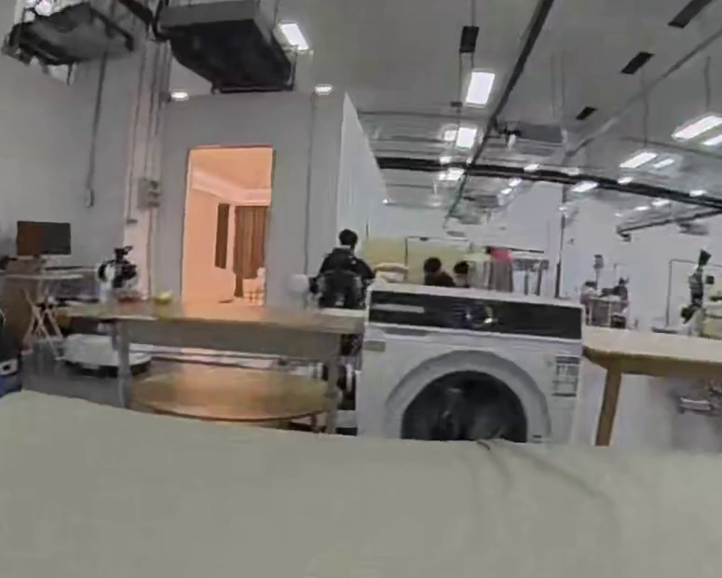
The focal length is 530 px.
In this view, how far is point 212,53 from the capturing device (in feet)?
17.51

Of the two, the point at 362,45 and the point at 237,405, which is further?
the point at 362,45

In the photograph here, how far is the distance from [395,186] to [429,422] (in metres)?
7.47

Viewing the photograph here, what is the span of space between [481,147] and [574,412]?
7486mm

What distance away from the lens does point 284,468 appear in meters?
0.79

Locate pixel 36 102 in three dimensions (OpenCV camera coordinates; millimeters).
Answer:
(-3641, -2235, 5117)

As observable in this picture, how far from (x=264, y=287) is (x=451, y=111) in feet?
15.02

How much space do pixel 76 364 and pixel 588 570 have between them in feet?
13.39

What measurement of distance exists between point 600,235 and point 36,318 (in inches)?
293.59

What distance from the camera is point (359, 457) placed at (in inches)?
34.24

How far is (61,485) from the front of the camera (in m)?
0.62

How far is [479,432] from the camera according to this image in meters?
1.40

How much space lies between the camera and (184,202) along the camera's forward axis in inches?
257.19

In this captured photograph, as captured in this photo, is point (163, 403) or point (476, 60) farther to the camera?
point (476, 60)

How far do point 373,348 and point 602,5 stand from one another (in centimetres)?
794.7

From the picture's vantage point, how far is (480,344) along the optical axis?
1346 mm

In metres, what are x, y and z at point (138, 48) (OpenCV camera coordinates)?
(-2.700, -3.045, 5.813)

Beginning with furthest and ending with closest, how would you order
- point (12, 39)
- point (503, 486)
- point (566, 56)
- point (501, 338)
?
point (566, 56)
point (12, 39)
point (501, 338)
point (503, 486)

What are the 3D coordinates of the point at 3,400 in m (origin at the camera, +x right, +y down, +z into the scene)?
(-0.775, 0.220, 0.958)

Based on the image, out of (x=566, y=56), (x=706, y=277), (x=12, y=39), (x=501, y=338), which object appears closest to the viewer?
(x=501, y=338)

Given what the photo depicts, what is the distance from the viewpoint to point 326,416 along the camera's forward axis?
1.72 metres

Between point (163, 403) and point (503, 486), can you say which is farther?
point (163, 403)

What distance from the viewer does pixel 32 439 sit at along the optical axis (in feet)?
2.52
